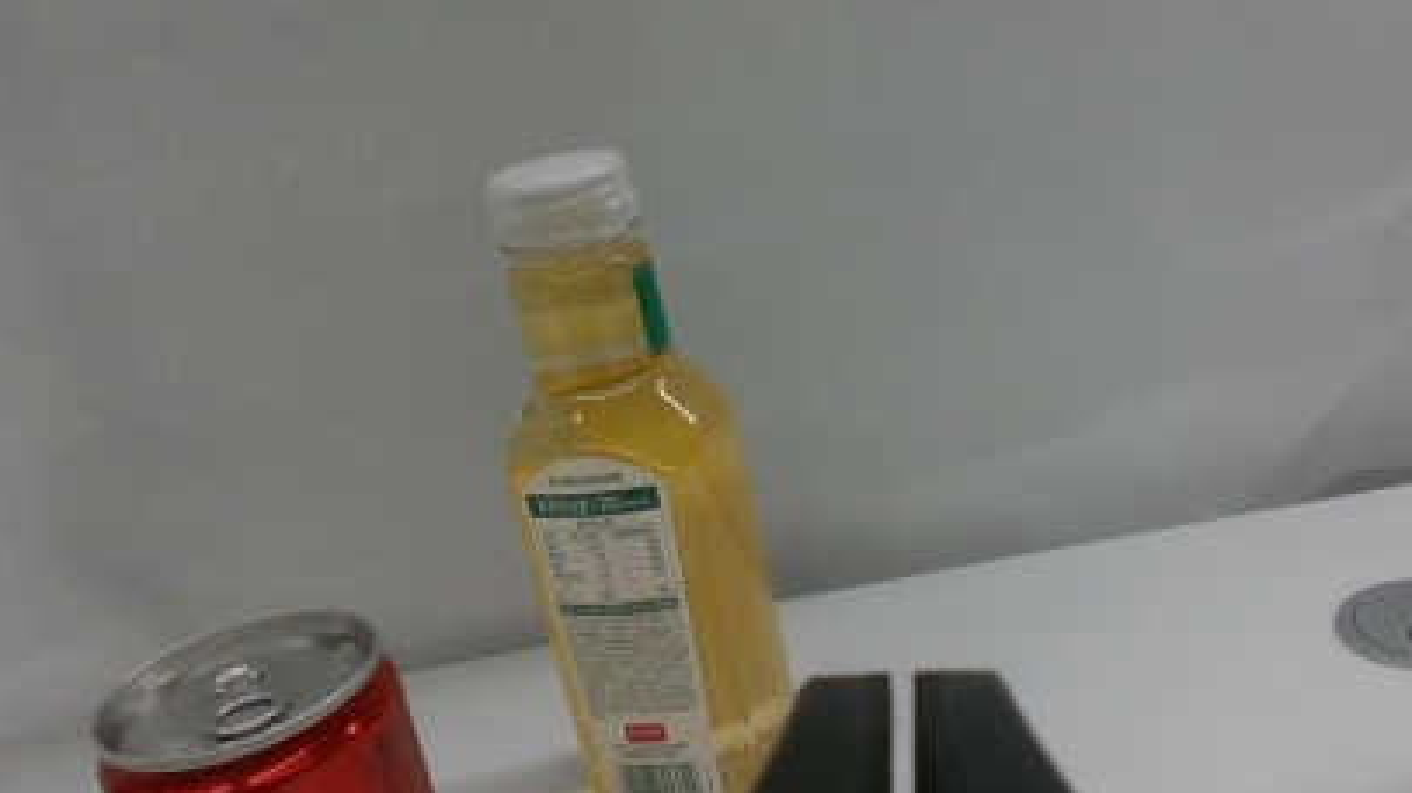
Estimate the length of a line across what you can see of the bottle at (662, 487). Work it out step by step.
Physical size ≈ 6.7 cm
Edges: (520, 520), (744, 469)
Size in the image = sqrt((744 - 520)^2 + (520 - 469)^2) = 230 px
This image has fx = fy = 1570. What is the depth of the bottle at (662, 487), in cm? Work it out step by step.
Depth = focal length * physical size / size in the image = 1570 * 6.7 / 230 = 45.7 cm
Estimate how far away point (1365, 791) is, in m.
0.45
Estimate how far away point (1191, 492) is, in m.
0.65
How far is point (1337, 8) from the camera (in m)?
0.59
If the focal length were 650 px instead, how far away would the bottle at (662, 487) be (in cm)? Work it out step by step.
Depth = focal length * physical size / size in the image = 650 * 6.7 / 230 = 18.9 cm
